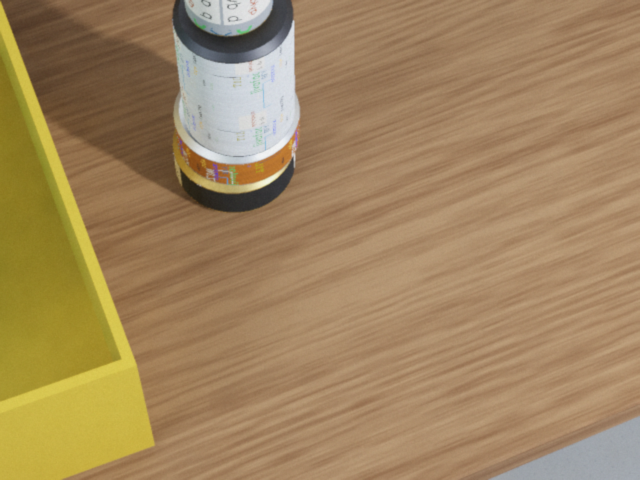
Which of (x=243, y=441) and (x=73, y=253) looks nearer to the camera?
(x=243, y=441)

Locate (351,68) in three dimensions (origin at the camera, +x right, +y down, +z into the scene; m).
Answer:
(0.023, -0.127, 1.104)

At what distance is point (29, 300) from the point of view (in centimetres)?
100.1

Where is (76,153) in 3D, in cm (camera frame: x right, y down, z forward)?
(-17.4, -6.2, 106.4)

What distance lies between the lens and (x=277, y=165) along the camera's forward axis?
1003 millimetres

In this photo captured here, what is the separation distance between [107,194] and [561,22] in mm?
367

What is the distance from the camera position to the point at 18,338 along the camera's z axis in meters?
0.99

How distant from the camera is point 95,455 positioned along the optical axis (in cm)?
93.0

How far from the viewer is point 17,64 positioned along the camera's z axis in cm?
95.4

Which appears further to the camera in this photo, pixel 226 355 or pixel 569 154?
pixel 569 154

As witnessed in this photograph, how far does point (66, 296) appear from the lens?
3.289 feet

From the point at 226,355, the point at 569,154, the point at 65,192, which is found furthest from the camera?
the point at 569,154

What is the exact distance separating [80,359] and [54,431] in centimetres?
10.6

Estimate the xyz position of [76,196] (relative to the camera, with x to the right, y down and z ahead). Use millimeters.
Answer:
(-171, -31, 1046)

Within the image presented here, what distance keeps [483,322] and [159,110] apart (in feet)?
0.93

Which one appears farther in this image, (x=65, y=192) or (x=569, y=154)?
(x=569, y=154)

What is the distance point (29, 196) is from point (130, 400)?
221 millimetres

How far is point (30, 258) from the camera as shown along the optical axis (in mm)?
1017

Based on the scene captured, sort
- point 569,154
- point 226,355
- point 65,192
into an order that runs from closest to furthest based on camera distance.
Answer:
point 65,192
point 226,355
point 569,154

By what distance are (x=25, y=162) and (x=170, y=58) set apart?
0.14 meters

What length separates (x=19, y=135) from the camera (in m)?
1.07

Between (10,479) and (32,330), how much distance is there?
0.383 ft

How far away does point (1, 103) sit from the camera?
1.08 meters
